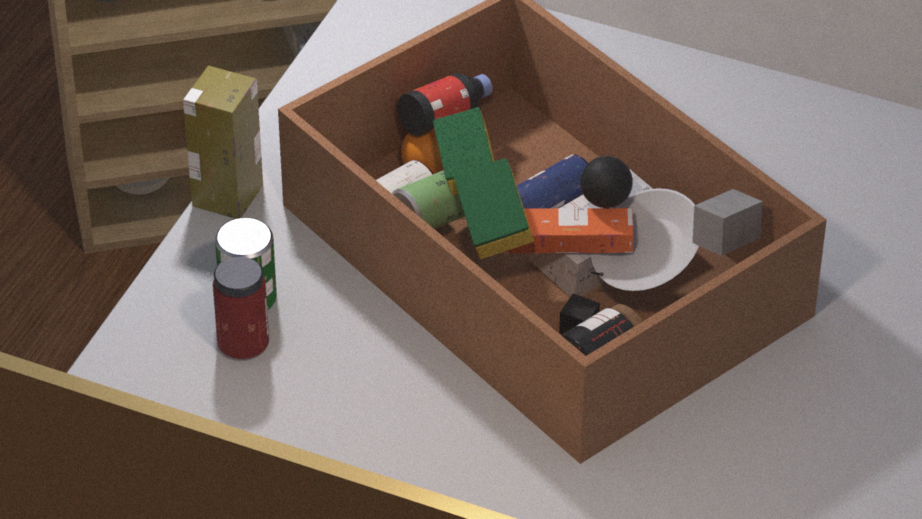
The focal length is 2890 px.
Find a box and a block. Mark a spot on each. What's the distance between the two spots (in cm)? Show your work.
Box: at (578, 231), depth ≈ 364.9 cm
Block: at (727, 222), depth ≈ 356.5 cm
Offset in the image plane ≈ 18.0 cm
Depth offset = 364.9 - 356.5 = 8.4 cm
Distance = √(offset in the image plane² + depth offset²) = √(18.0² + 8.4²) = 19.9 cm
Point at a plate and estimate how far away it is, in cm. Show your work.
Pixel: (652, 241)
Opposite edges: (626, 289), (672, 190)
Size in the image = √((672 - 626)² + (289 - 190)²) = 109 px
Real size ≈ 14.5 cm
Depth = focal length × real size / size in the image = 2890 × 14.5 / 109 = 384.4 cm
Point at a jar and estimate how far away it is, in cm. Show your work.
Pixel: (240, 308)
Opposite edges: (237, 256), (244, 358)
Size in the image = √((244 - 237)² + (358 - 256)²) = 102 px
Real size ≈ 13.4 cm
Depth = focal length × real size / size in the image = 2890 × 13.4 / 102 = 379.7 cm
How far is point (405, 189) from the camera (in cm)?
370.2
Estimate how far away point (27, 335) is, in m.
4.954
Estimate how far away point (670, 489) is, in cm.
348.8
